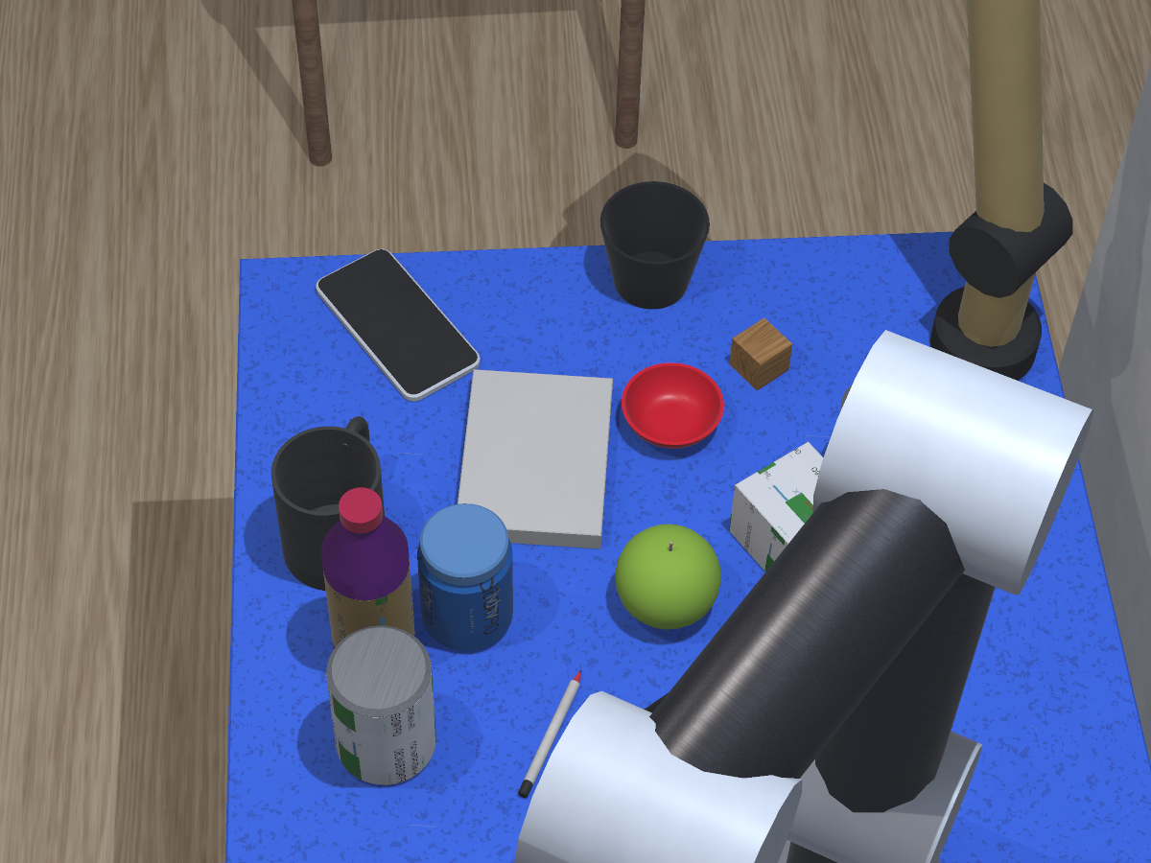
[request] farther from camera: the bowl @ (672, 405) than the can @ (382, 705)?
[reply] Yes.
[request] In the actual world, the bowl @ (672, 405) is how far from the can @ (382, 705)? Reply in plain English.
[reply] The distance of the bowl @ (672, 405) from the can @ (382, 705) is about 0.42 meters.
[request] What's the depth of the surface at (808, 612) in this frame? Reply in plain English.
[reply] The depth of the surface at (808, 612) is 1.20 meters.
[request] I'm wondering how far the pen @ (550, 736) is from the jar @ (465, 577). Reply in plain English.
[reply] The distance from the jar @ (465, 577) to the pen @ (550, 736) is 0.14 meters.
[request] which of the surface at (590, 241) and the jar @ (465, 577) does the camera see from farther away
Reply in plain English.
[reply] Ranking the surface at (590, 241) and the jar @ (465, 577) by depth, the farther comes out as the surface at (590, 241).
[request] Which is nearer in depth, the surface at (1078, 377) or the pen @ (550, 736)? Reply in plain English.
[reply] Of the two, the surface at (1078, 377) and the pen @ (550, 736), the one nearest the camera is the pen @ (550, 736).
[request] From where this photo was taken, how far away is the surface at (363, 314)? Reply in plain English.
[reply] The picture puts the surface at (363, 314) at a depth of 1.97 meters.
